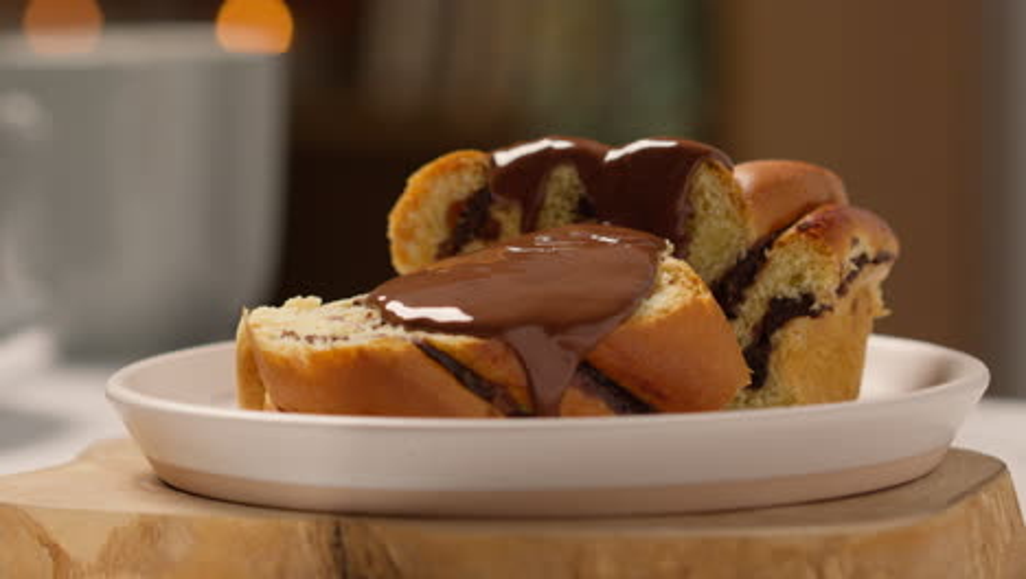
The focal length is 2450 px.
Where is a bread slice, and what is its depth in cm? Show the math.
Pixel: (483, 369)
Edge pixels: (237, 365), (737, 356)
Size in pixels = √((737 − 237)² + (365 − 356)²) = 500 px
True size ≈ 11.4 cm
Depth = focal length × true size / size in pixels = 2450 × 11.4 / 500 = 55.9 cm
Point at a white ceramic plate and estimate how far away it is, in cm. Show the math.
Pixel: (549, 448)
Edge pixels: (147, 448), (950, 441)
Size in pixels = √((950 − 147)² + (448 − 441)²) = 803 px
True size ≈ 17.1 cm
Depth = focal length × true size / size in pixels = 2450 × 17.1 / 803 = 52.2 cm
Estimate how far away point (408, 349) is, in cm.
54.4
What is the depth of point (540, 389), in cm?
54.2
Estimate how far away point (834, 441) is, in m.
0.532
